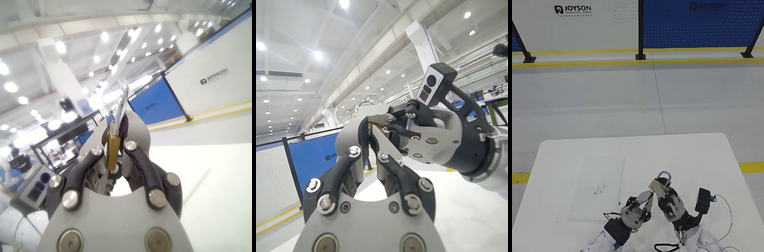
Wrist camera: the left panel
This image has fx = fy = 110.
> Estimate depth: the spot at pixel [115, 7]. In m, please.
2.600 meters.
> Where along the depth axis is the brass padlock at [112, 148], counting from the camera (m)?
0.109 meters.
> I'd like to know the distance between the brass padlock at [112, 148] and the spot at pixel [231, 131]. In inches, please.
73.3 inches.
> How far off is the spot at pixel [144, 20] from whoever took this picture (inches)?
119.9 inches.
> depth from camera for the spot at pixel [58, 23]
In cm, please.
195.8 centimeters.
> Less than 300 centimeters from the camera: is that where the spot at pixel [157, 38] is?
No.
